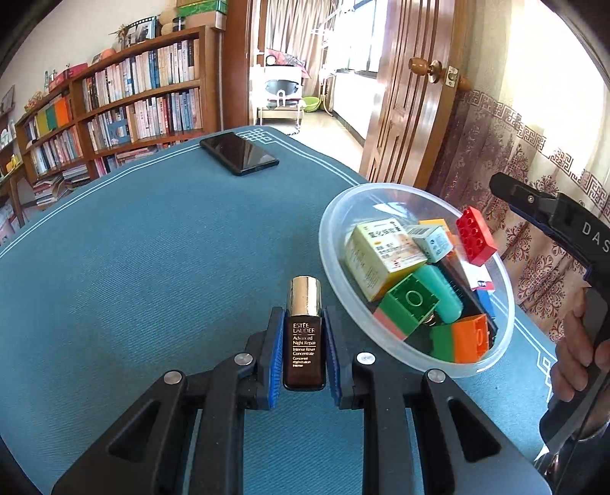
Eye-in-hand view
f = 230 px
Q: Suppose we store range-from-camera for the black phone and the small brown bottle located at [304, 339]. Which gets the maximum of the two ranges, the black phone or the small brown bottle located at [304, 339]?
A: the black phone
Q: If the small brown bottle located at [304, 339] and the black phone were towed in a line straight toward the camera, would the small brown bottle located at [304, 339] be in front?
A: yes
